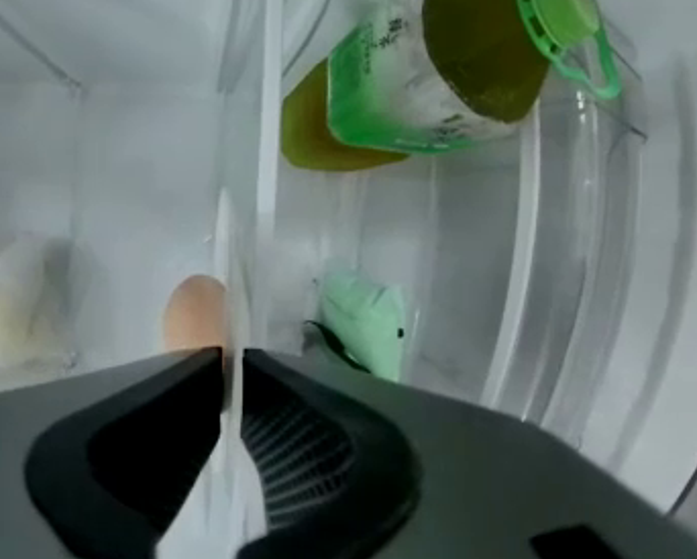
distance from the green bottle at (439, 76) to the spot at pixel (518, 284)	139 millimeters
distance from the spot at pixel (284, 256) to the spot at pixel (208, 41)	279 millimeters
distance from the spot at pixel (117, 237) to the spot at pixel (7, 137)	210 millimeters
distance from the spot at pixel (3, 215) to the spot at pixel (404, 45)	481 millimeters
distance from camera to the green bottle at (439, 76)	131 millimeters
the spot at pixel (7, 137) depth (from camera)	200 millimeters
